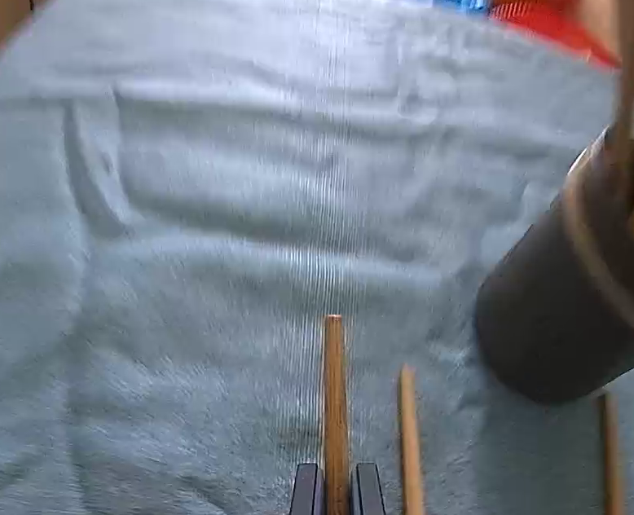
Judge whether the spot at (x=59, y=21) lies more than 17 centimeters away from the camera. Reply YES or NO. YES.
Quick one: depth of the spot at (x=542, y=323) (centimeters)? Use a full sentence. The range from the camera to the spot at (x=542, y=323) is 16.9 centimeters.
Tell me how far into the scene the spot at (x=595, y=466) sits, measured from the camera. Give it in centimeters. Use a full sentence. Measured from the camera, the spot at (x=595, y=466) is 18.4 centimeters away.
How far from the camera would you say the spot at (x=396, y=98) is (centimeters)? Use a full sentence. In camera coordinates, the spot at (x=396, y=98) has a depth of 30.6 centimeters.
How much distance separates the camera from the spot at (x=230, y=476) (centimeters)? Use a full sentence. The spot at (x=230, y=476) sits 15.7 centimeters from the camera.
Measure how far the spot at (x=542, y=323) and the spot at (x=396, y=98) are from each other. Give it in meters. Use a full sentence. Going straight from the spot at (x=542, y=323) to the spot at (x=396, y=98) covers 0.188 meters.
